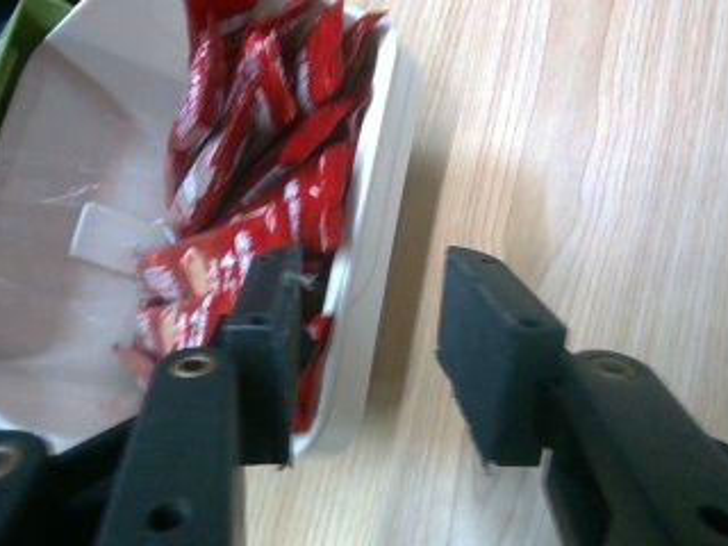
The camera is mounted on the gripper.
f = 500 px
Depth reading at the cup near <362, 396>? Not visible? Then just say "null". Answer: null
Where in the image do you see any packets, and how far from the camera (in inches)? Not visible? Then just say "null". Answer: <299, 137>, 4.9 inches
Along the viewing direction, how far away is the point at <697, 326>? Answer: 5.0 inches.
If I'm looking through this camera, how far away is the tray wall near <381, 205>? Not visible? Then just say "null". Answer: 4.8 inches.
